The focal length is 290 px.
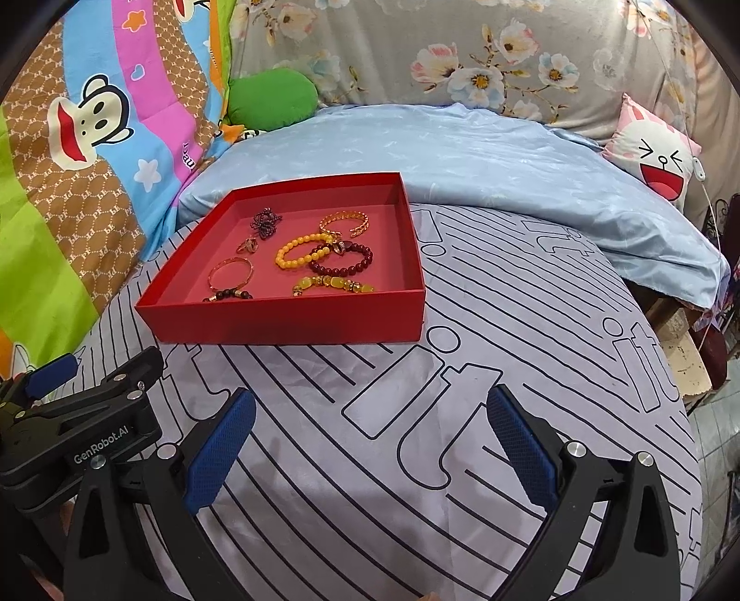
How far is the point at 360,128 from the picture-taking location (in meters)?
0.648

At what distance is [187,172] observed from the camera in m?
0.433

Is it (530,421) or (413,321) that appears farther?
(413,321)

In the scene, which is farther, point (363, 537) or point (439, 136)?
point (439, 136)

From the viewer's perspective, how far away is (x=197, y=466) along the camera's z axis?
2.31 inches

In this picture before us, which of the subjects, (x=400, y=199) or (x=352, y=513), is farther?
(x=400, y=199)

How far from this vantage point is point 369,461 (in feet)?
0.494

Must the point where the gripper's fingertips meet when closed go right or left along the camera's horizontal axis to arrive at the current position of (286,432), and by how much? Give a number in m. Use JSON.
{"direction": "left", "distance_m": 0.055}

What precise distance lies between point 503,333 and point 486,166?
0.343 meters

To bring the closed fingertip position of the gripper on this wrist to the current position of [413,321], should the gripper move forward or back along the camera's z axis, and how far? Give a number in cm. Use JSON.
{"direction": "forward", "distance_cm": 6.2}

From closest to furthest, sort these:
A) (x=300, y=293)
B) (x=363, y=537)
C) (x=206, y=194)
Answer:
(x=363, y=537), (x=300, y=293), (x=206, y=194)

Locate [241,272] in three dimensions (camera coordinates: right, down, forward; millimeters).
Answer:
(-140, -42, 285)

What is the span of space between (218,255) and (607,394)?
16.65 inches

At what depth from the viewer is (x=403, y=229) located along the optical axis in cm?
28.8

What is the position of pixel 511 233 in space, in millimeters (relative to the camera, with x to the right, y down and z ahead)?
(172, -95, 314)

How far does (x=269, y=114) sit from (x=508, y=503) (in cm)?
107.4

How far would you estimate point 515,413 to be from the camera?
0.083 metres

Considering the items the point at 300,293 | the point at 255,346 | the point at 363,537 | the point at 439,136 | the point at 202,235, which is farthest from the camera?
the point at 439,136

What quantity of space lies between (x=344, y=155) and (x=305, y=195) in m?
0.165

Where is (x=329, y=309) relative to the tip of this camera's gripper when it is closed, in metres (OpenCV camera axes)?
(-0.028, -0.038, 0.053)

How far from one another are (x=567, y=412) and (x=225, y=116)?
1105 mm

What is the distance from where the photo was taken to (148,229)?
0.349 metres

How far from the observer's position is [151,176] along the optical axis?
339 mm

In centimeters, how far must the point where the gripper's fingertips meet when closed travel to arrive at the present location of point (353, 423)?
5.2

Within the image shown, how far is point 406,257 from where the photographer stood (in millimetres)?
263

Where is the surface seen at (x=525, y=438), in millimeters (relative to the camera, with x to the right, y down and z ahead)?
(48, 39, 73)

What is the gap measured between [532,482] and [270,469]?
0.472ft
